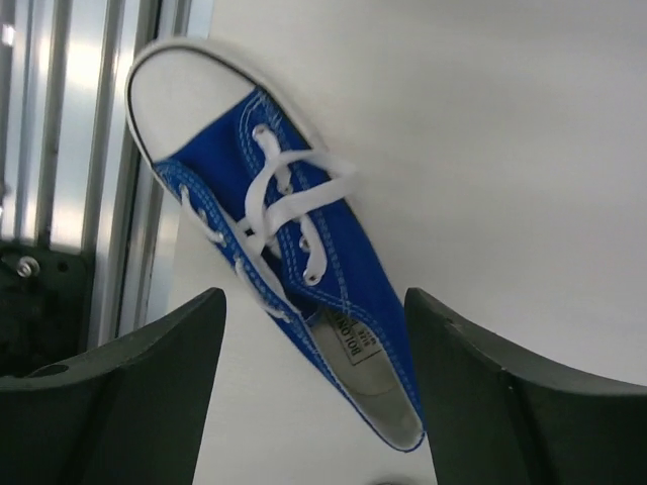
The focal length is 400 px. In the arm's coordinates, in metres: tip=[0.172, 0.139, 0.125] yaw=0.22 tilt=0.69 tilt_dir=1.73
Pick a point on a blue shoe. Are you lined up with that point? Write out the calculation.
Blue shoe: pixel (227, 143)
Spot straight below the gripper: (310, 268)
Gap right in the image ≈ -0.043 m
Gap up in the image ≈ 0.062 m
Image right, in the arm's axes = (cos(yaw), sin(yaw)) = (cos(0.22), sin(0.22)) = (0.976, 0.218)
Image up, in the arm's axes = (-sin(yaw), cos(yaw)) = (-0.218, 0.976)
Move = gap right × image right + gap up × image up = -0.043 × (0.976, 0.218) + 0.062 × (-0.218, 0.976) = (-0.055, 0.051) m
Goal = tip + move = (0.172, 0.139) + (-0.055, 0.051) = (0.117, 0.190) m
Distance to move = √((-0.055)² + 0.051²) = 0.075 m
Lined up (within 0.02 m)? 0.075 ≥ 0.02, so no
